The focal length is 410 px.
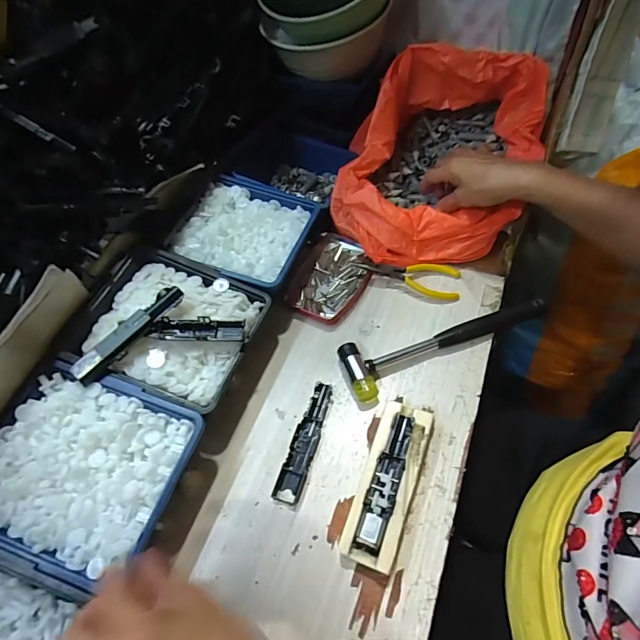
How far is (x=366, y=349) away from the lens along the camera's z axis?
0.454m

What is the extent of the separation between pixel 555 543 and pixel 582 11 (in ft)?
1.722

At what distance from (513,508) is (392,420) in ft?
0.785

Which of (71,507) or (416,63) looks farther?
(416,63)

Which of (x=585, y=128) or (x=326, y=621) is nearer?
(x=326, y=621)

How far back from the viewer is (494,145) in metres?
0.534

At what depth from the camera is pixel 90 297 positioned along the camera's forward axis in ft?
1.364

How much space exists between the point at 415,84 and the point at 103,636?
1.931 ft

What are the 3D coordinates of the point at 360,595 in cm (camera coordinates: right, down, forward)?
(3.3, 21.9, 32.9)

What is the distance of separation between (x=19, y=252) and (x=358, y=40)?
0.419 meters

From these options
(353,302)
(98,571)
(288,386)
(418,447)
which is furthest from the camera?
(353,302)

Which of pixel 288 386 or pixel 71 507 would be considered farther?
pixel 288 386

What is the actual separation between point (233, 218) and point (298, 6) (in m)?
0.232

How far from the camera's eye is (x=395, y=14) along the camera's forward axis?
1.584ft

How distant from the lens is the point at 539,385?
81.2 cm

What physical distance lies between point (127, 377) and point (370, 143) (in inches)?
14.63

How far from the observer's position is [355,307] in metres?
0.483

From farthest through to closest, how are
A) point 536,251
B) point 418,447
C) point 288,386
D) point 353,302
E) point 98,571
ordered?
point 536,251, point 353,302, point 288,386, point 418,447, point 98,571

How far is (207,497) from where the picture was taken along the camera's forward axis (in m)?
0.381

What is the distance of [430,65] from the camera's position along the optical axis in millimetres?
487

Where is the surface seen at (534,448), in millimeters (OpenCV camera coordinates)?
(261, 157, 503)

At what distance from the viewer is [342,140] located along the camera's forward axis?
1.964ft

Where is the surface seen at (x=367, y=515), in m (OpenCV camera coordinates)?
(0.039, 0.160, 0.337)
